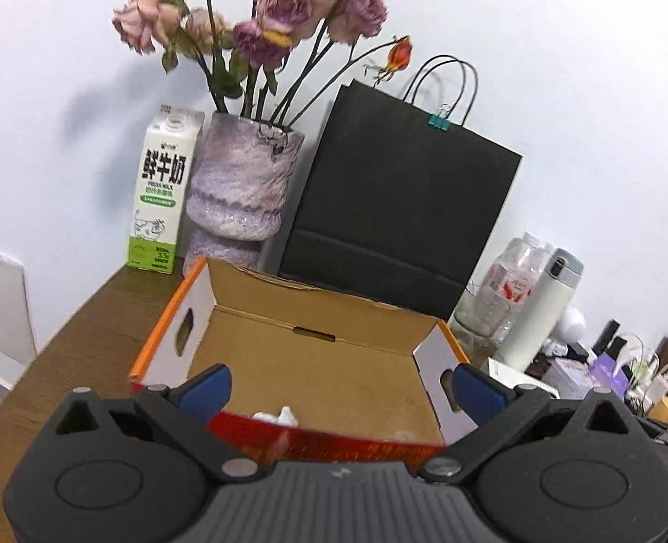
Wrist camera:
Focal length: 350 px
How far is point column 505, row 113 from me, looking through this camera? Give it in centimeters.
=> 48.9
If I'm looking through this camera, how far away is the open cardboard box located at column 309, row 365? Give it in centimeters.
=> 40.8
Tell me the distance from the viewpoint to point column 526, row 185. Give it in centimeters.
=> 54.1
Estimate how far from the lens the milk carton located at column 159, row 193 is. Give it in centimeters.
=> 42.0
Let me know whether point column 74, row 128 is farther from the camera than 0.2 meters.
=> yes
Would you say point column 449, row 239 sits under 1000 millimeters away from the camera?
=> yes
